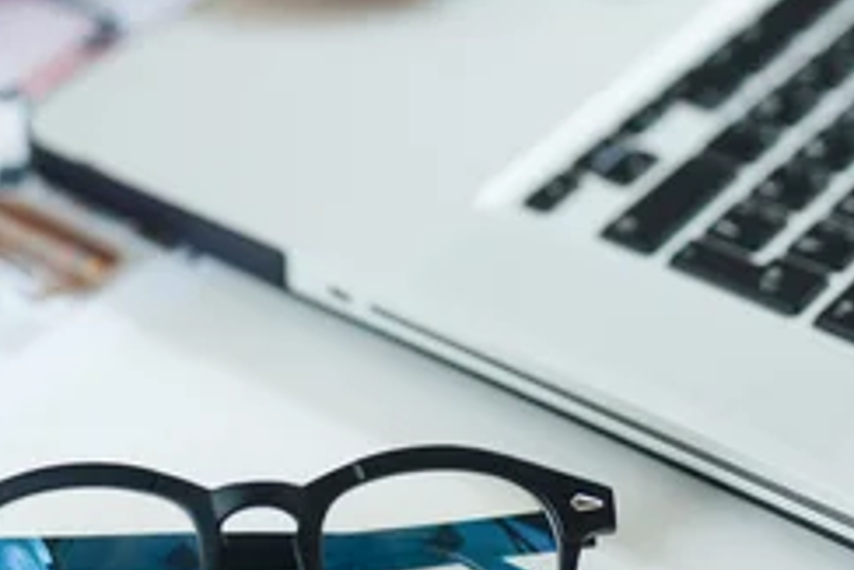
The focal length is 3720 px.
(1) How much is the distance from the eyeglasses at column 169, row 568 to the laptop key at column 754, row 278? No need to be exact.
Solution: Close to 136 millimeters.
